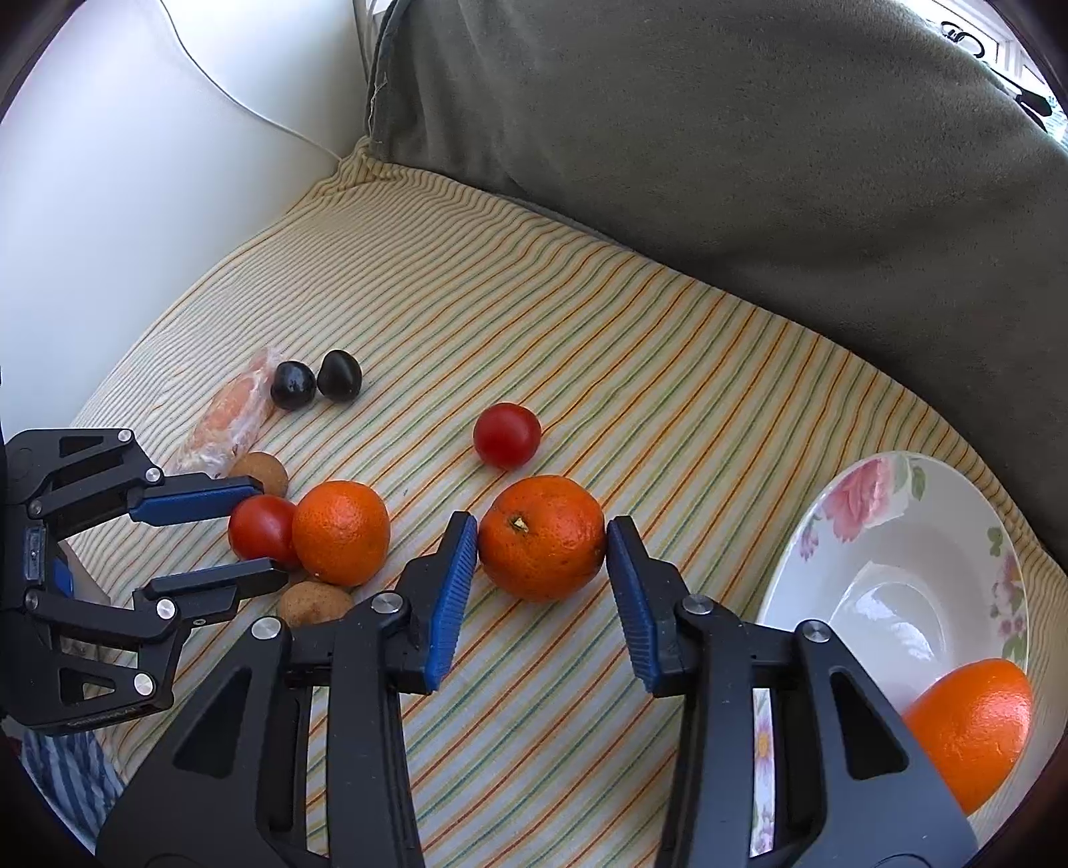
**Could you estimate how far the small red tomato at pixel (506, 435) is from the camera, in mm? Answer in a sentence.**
The distance between the lens and the small red tomato at pixel (506, 435) is 147 millimetres.

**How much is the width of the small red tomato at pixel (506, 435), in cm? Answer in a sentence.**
To fit around the small red tomato at pixel (506, 435), the fingers should spread 2.5 centimetres.

